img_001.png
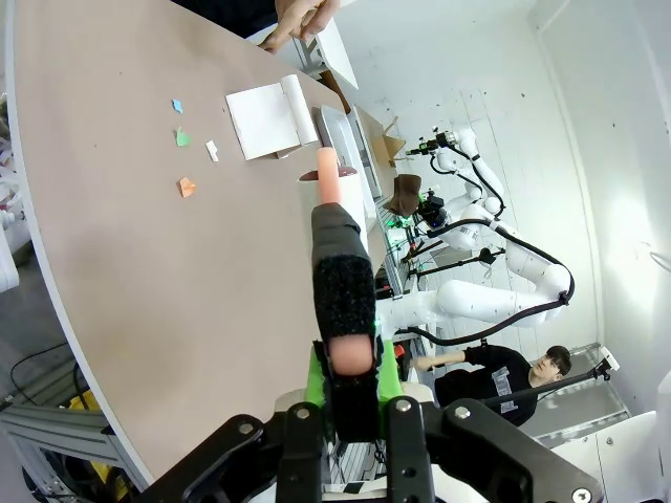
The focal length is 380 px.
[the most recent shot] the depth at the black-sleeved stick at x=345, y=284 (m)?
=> Around 0.103 m.
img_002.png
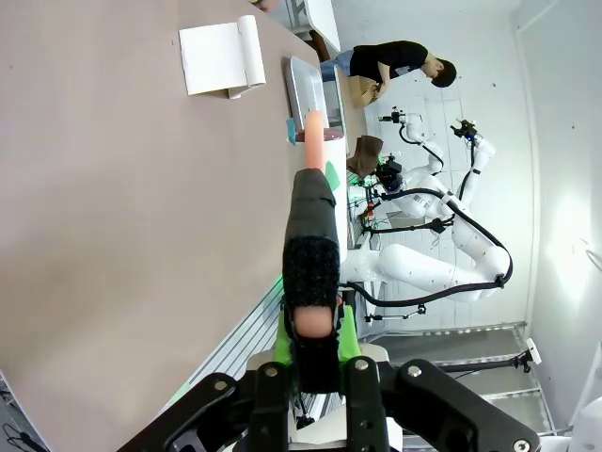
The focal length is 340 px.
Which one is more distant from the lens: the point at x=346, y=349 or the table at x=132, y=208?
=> That's the table at x=132, y=208.
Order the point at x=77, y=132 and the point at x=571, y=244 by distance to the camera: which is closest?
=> Closer: the point at x=77, y=132
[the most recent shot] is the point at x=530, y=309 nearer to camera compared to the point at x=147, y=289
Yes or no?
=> no
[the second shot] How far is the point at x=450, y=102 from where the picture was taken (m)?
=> Close to 3.422 m.
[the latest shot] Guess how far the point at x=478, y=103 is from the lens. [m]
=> The depth is 3.282 m.
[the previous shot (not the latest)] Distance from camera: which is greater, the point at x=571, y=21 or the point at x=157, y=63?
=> The point at x=571, y=21 lies farther out.
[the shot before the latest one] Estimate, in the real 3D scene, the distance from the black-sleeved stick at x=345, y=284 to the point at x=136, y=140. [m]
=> Somewhere around 0.313 m.
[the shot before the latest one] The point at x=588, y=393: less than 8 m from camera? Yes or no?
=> yes
